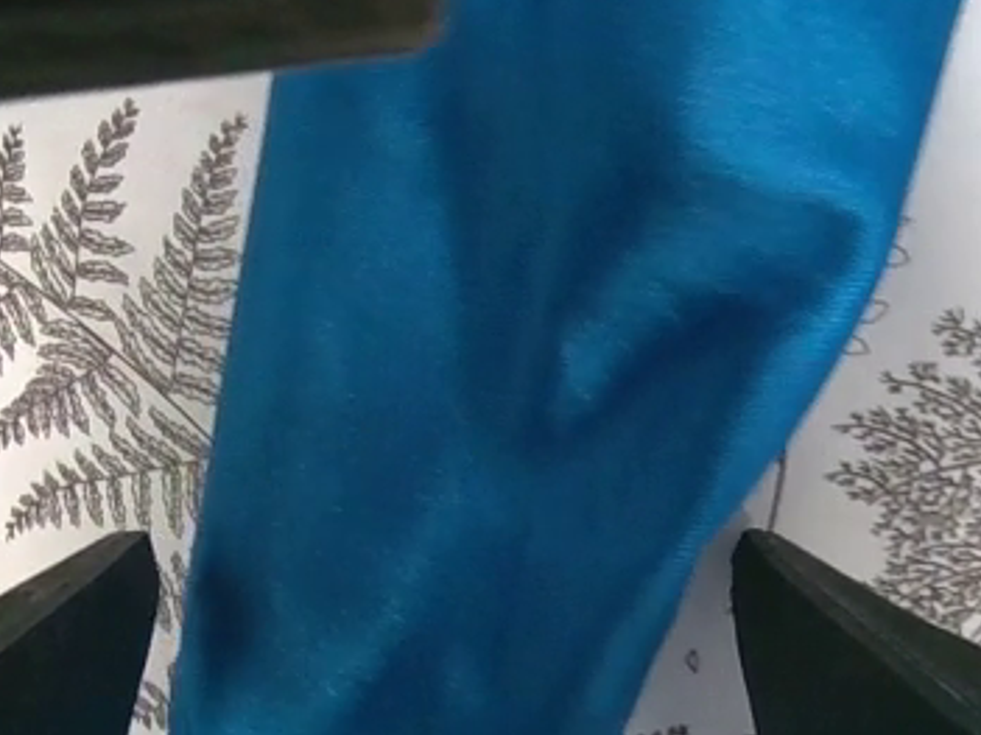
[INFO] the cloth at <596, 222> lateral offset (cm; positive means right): 1.7
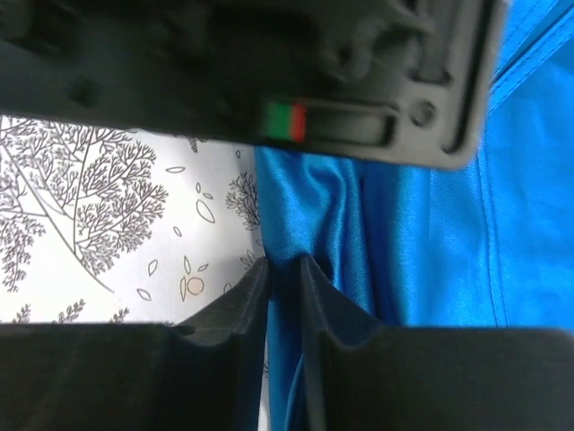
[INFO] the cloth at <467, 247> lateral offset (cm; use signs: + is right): 8.5
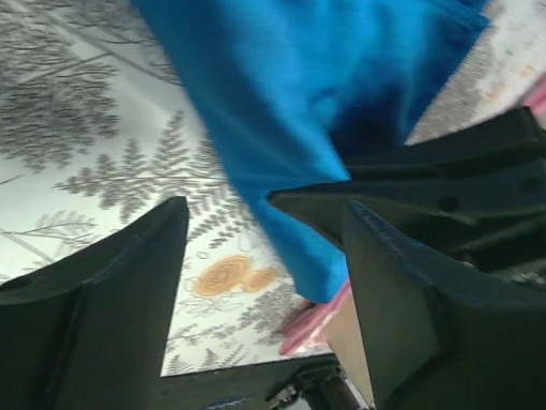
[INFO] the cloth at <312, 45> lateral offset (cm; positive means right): 2.0
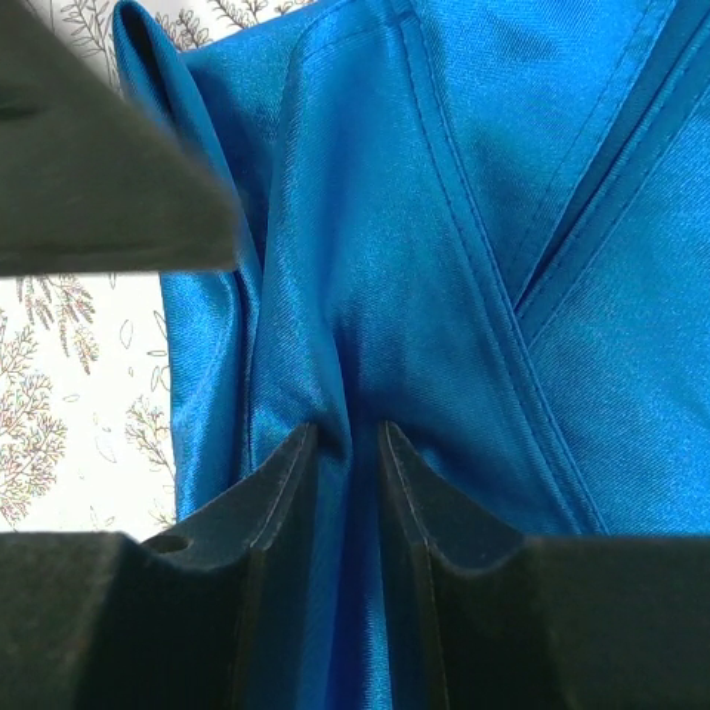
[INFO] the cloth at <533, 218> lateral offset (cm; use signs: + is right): 4.3
